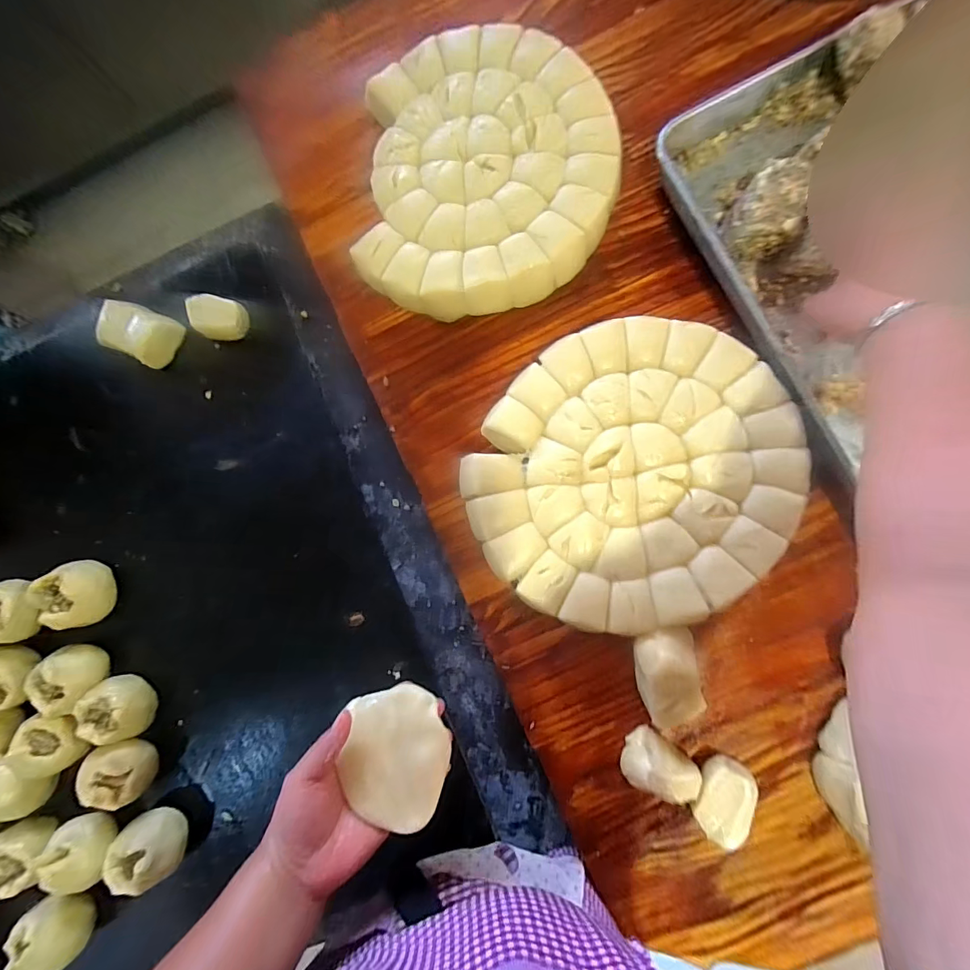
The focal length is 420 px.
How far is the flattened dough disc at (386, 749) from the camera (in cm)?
37.2
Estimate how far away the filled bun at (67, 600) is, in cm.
54.4
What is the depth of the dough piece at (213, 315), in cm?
55.7
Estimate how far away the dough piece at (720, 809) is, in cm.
41.7
